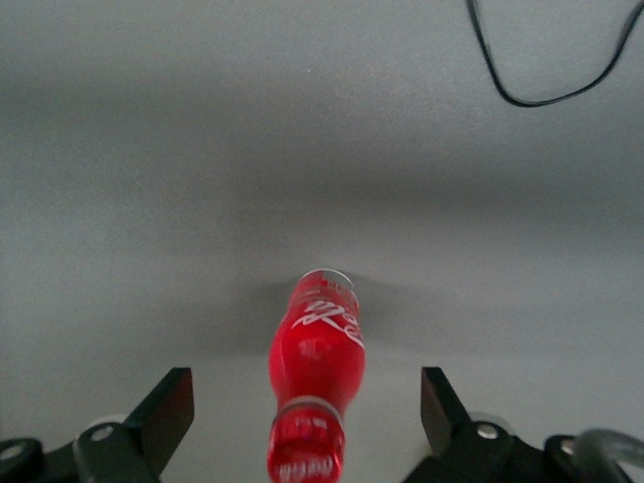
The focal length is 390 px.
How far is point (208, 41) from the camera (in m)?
0.280
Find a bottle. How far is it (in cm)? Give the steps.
Position in the image: (316, 357)
Edge pixels: (269, 375), (361, 377)
Span in the image = √((361 − 269)² + (377 − 375)²) = 92 px
Actual span ≈ 4.4 cm
Distance = focal length × actual span / span in the image = 390 × 4.4 / 92 = 18.7 cm
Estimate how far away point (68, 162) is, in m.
0.295
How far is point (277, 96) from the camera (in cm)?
28.5
